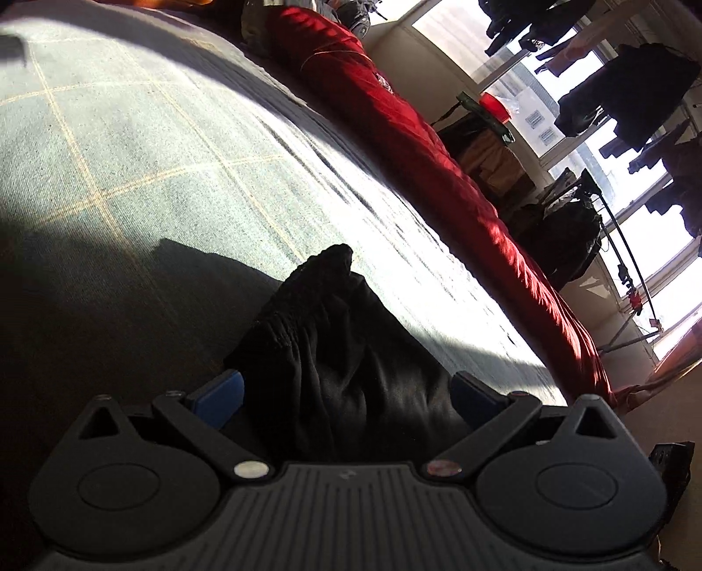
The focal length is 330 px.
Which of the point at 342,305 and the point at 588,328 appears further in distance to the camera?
the point at 588,328

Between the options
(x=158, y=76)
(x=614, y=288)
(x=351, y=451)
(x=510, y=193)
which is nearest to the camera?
(x=351, y=451)

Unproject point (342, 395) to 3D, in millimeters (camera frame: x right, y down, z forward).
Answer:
(-4, 71, 225)

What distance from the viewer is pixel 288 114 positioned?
50.6 centimetres

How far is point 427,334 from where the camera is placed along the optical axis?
1.263 feet

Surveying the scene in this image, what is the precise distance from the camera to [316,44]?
709mm

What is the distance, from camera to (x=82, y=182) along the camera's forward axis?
0.525 feet

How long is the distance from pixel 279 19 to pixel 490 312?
3.171ft

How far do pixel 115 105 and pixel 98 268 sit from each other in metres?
0.193

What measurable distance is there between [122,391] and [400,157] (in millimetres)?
776

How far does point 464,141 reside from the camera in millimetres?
1687

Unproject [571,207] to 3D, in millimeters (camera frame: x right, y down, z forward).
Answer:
(1409, -560, 1655)

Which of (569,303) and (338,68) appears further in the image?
(569,303)

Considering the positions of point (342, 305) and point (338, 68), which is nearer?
point (342, 305)

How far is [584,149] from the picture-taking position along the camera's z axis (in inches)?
73.76

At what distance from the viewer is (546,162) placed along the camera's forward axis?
204.1cm

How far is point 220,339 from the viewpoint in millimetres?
190

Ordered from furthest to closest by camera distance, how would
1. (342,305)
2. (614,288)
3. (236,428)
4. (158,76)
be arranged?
1. (614,288)
2. (158,76)
3. (342,305)
4. (236,428)

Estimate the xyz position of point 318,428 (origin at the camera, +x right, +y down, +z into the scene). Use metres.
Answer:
(-0.017, 0.076, 0.177)

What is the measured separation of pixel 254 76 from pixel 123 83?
0.369 m

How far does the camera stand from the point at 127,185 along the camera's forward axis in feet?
0.619

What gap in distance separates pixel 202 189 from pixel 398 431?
9.96 inches

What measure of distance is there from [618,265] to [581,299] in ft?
1.693
